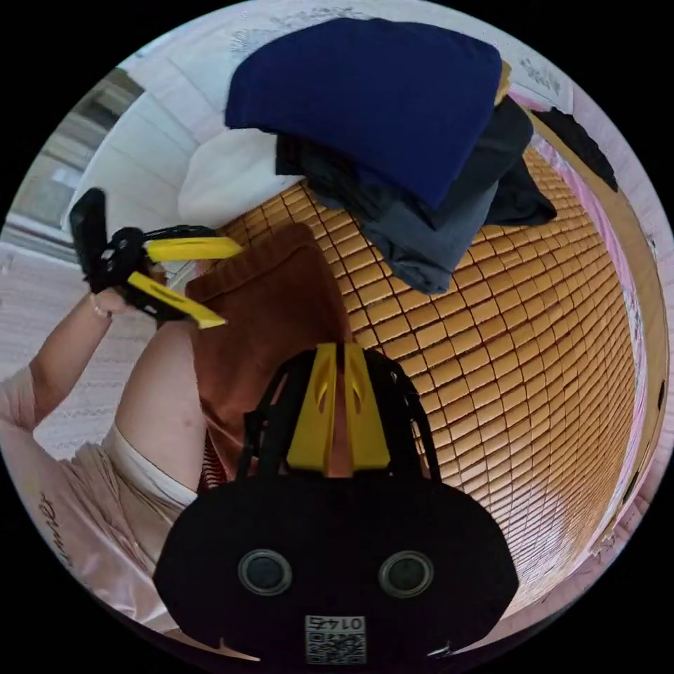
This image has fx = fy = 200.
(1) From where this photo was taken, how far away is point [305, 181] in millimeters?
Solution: approximately 196 mm
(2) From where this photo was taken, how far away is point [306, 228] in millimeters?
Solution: approximately 175 mm
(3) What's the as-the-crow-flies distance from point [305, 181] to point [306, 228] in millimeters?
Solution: approximately 91 mm
